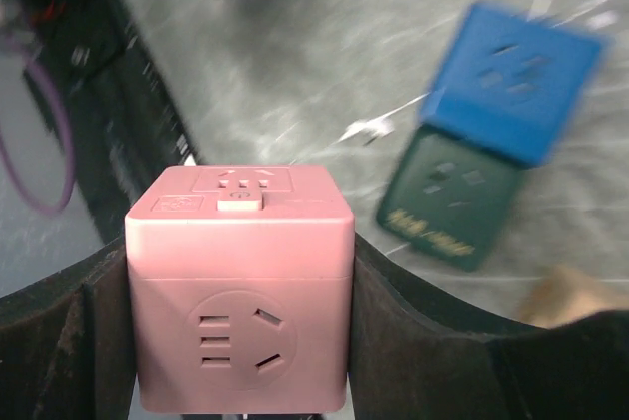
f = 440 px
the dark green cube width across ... 5.5cm.
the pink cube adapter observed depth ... 10.6cm.
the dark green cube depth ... 21.2cm.
